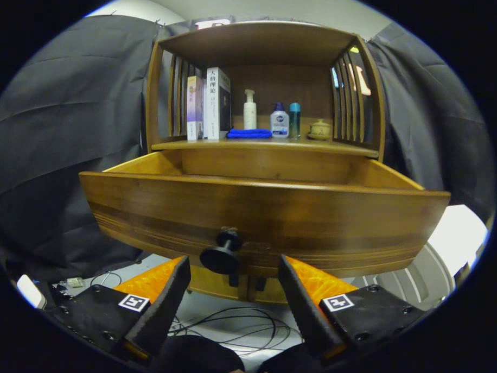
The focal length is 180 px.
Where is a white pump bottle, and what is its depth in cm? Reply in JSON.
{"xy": [249, 111], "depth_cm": 55.2}
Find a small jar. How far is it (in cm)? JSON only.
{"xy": [319, 130], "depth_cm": 52.9}
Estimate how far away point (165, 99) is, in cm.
77.4
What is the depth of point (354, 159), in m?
0.373
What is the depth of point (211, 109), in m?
0.478
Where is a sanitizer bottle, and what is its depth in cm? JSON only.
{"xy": [279, 121], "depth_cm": 53.6}
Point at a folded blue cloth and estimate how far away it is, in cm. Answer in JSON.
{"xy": [249, 133], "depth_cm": 52.2}
